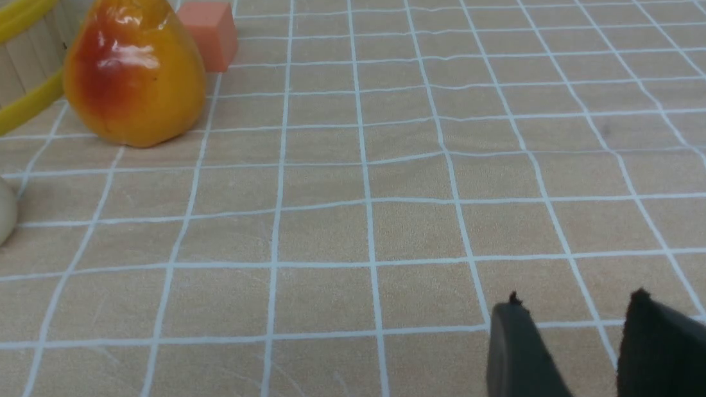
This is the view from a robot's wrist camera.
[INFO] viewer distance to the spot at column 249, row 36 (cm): 46
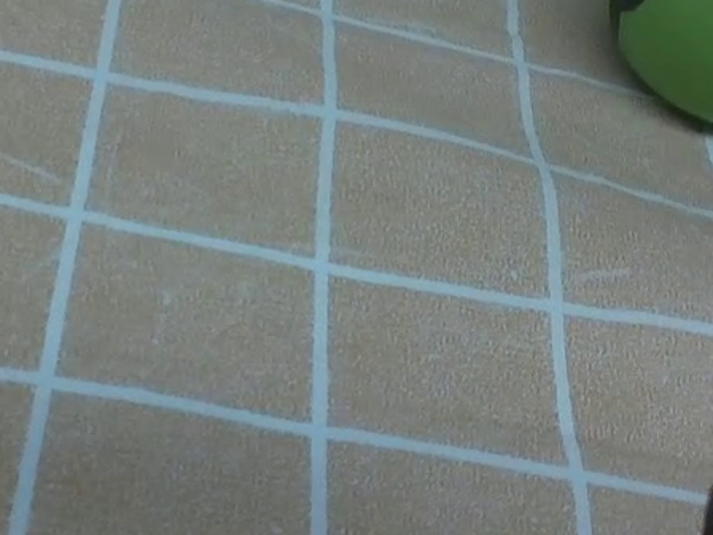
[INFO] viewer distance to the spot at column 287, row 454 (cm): 24
